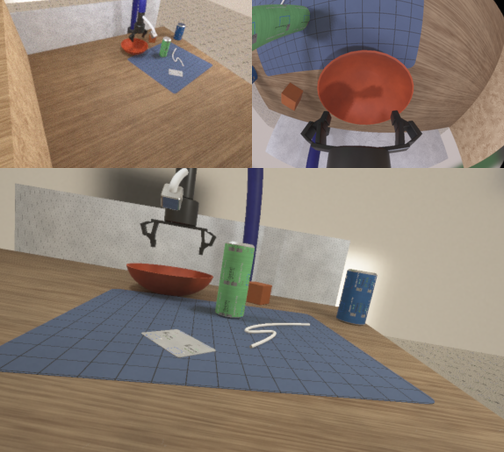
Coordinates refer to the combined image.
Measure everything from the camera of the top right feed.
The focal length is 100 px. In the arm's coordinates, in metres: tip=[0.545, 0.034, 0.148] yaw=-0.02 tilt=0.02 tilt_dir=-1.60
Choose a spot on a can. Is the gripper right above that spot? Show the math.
Can: pixel (285, 27)
Where the gripper would land: (361, 80)
Offset right in the image ~ -0.096 m
Offset up in the image ~ 0.133 m
Image right, in the arm's axes = (cos(yaw), sin(yaw)) = (cos(-0.02), sin(-0.02)) = (1.000, -0.020)
Image up, in the arm's axes = (-sin(yaw), cos(yaw)) = (0.020, 1.000)
Move = offset right * image right + offset up * image up = -0.096 * (1.000, -0.020) + 0.133 * (0.020, 1.000) = (-0.093, 0.135) m
New position = tip + move = (0.545, 0.034) + (-0.093, 0.135) = (0.452, 0.169) m
Length of the move = sqrt((-0.093)**2 + 0.135**2) = 0.164 m
Lined up (within 0.02 m)? 0.164 >= 0.02, so no
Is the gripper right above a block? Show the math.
Block: pixel (291, 96)
Where the gripper would land: (361, 80)
Offset right in the image ~ -0.183 m
Offset up in the image ~ -0.018 m
Image right, in the arm's axes = (cos(yaw), sin(yaw)) = (cos(-0.02), sin(-0.02)) = (1.000, -0.020)
Image up, in the arm's axes = (-sin(yaw), cos(yaw)) = (0.020, 1.000)
Move = offset right * image right + offset up * image up = -0.183 * (1.000, -0.020) + (-0.018) * (0.020, 1.000) = (-0.183, -0.014) m
New position = tip + move = (0.545, 0.034) + (-0.183, -0.014) = (0.362, 0.020) m
Length of the move = sqrt((-0.183)**2 + (-0.014)**2) = 0.184 m
Lined up (within 0.02 m)? 0.184 >= 0.02, so no
